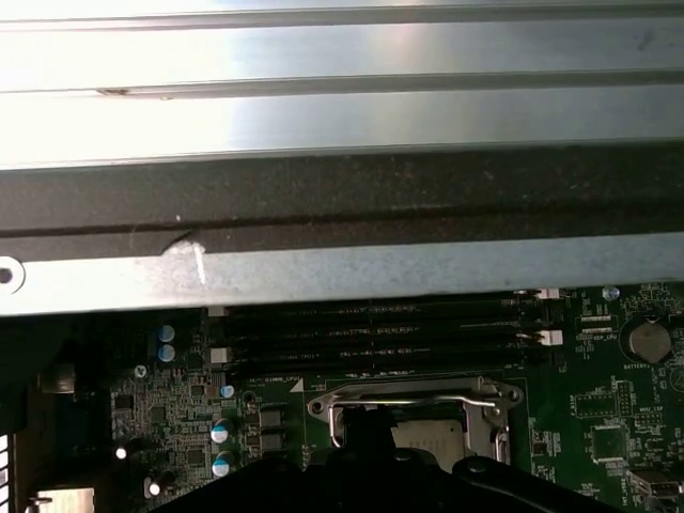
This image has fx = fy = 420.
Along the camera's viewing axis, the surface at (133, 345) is 20.0 cm out.
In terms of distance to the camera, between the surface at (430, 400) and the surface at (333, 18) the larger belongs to the surface at (333, 18).
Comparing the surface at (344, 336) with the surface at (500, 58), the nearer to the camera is the surface at (344, 336).
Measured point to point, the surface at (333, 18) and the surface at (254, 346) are 18.3 cm apart.
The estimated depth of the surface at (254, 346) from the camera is 19.9 cm.
